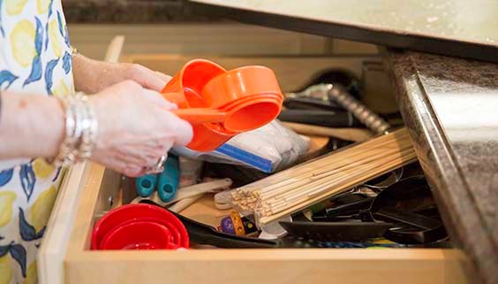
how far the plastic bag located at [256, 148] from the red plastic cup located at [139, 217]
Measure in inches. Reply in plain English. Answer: The distance from the plastic bag located at [256, 148] to the red plastic cup located at [139, 217] is 7.4 inches.
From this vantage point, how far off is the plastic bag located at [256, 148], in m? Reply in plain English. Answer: The plastic bag located at [256, 148] lies at roughly 1.315 meters from the camera.
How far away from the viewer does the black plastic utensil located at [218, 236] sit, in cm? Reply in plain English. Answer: The black plastic utensil located at [218, 236] appears at a camera distance of 119.4 centimeters.
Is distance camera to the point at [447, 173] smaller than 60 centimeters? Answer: No.
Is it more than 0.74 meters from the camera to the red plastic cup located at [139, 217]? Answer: Yes.
